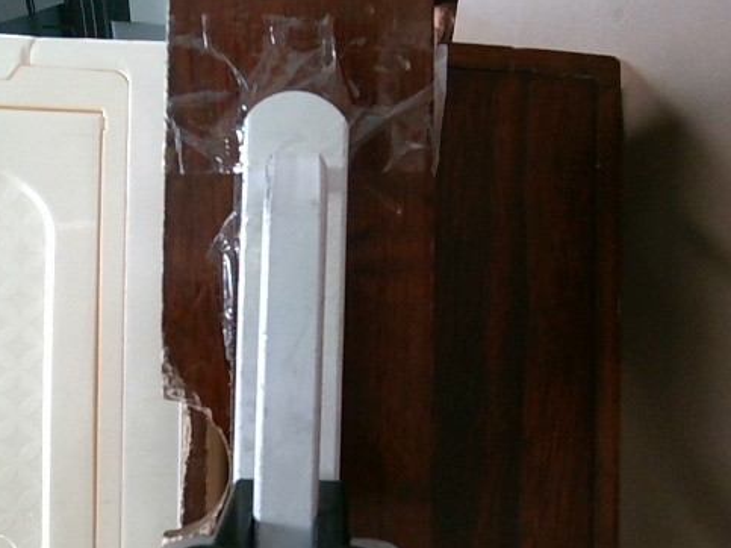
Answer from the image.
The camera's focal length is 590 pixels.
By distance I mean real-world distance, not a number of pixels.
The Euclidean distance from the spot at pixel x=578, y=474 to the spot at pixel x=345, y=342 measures 7 in.
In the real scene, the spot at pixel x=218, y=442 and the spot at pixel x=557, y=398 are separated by 6 in, point to point.
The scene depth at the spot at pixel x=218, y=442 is 10 in.
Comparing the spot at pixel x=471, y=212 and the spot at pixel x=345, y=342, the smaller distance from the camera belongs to the spot at pixel x=345, y=342.
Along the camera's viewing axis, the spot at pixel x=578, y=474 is 11 in out.
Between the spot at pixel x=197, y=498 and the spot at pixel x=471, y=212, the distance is 7 in.
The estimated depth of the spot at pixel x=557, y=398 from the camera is 11 in.
